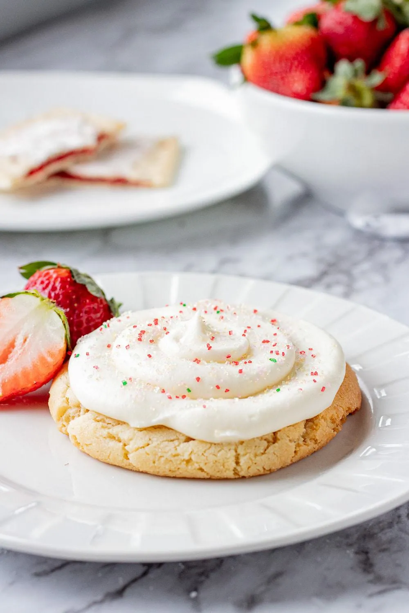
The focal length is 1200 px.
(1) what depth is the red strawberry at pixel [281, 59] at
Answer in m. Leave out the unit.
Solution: 0.55
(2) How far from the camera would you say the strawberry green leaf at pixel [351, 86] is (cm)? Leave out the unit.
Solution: 54
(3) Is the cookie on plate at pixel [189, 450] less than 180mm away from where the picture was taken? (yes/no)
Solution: No
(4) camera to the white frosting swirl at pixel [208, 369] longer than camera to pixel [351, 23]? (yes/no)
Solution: No
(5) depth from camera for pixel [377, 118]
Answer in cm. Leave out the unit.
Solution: 51
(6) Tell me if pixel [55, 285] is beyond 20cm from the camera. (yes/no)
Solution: Yes
